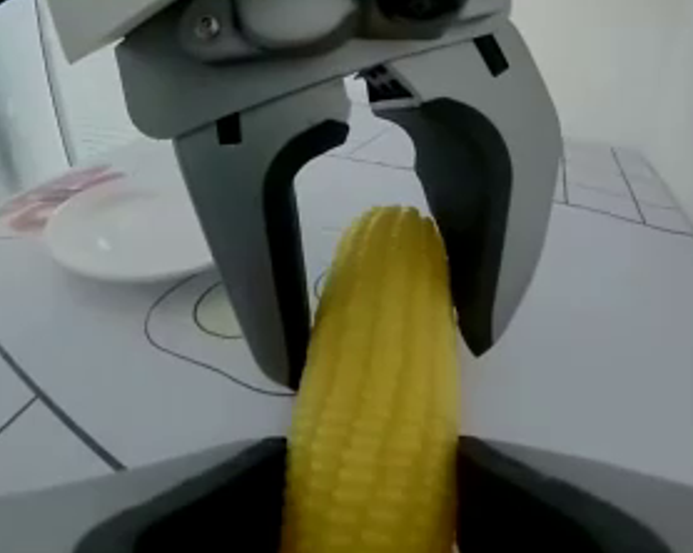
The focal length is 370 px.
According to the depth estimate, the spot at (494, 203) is 109 millimeters from the camera.
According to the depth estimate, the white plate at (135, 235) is 225 millimeters from the camera.
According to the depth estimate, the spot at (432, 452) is 88 millimeters from the camera.
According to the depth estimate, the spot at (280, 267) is 108 millimeters from the camera.
